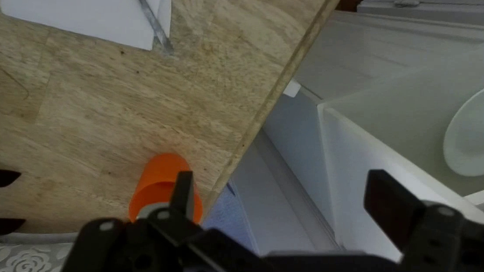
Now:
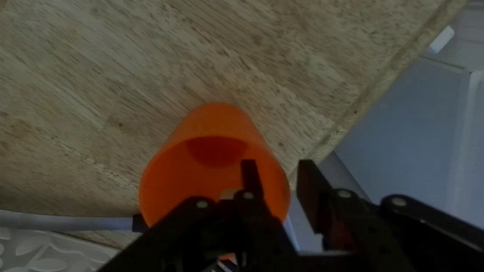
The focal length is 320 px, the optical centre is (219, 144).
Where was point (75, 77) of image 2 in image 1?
[79, 151]
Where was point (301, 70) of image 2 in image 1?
[207, 129]
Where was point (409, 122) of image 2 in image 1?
[304, 129]
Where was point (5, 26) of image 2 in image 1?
[35, 131]
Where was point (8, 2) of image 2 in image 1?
[36, 119]
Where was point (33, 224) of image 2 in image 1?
[63, 239]
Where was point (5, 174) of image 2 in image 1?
[41, 212]
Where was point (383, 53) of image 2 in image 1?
[248, 115]
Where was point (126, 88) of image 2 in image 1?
[110, 153]
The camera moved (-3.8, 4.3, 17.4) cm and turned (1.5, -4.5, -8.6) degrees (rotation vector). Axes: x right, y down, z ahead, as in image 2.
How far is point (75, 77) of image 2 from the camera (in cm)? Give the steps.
In image 1: (79, 151)
Lens distortion: small
With the camera's turn undone = (79, 151) rotated by (-1.5, 4.5, 8.6) degrees = (108, 140)
Shift in y = 140 - 77 = 63 px
Pixels from centre = 140 - 144 = -4 px
Depth = (focal length * move down - pixels from centre * move ahead) / shift = (320 * 4.3 - (-4) * 17.4) / 63 = (1376 - (-69.6)) / 63 = 1445.6 / 63 = 22.9 cm
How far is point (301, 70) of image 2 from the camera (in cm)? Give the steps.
In image 1: (207, 129)
Lens distortion: small
With the camera's turn undone = (207, 129) rotated by (-1.5, 4.5, 8.6) degrees = (234, 138)
Shift in y = 138 - 70 = 68 px
Pixels from centre = 138 - 144 = -6 px
Depth = (focal length * move down - pixels from centre * move ahead) / shift = (320 * 4.3 - (-6) * 17.4) / 68 = (1376 - (-104.4)) / 68 = 1480.4 / 68 = 21.8 cm
